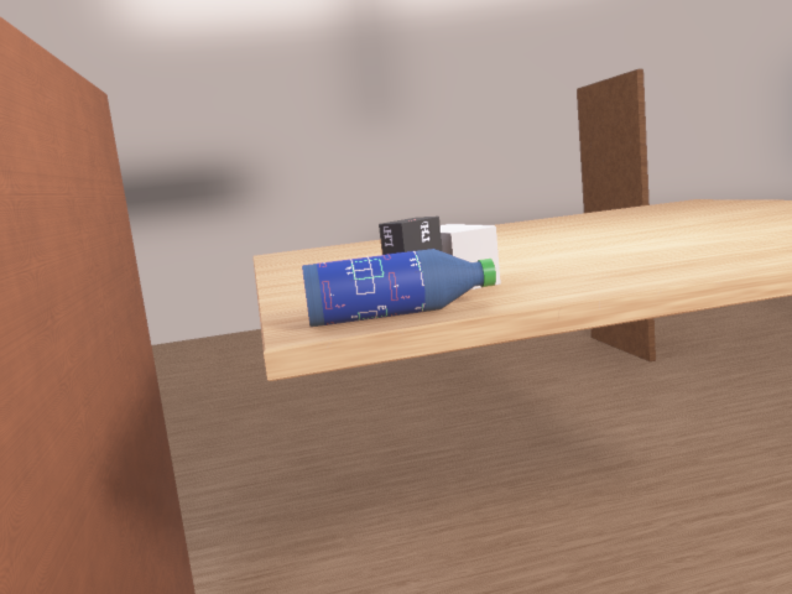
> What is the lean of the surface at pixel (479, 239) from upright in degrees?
0 degrees
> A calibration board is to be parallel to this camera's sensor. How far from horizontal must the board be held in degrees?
80 degrees
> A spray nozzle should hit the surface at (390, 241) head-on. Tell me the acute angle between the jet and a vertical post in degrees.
90 degrees
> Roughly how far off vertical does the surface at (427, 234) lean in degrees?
0 degrees
